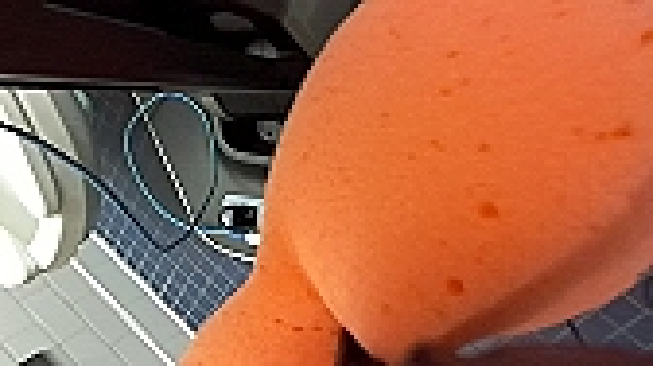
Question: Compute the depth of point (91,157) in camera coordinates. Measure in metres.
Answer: 0.479 m

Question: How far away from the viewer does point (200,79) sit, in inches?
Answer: 6.7 in

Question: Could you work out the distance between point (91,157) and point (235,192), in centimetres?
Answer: 22.5 cm

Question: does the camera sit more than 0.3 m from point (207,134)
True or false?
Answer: True

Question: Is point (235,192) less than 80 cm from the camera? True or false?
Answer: True

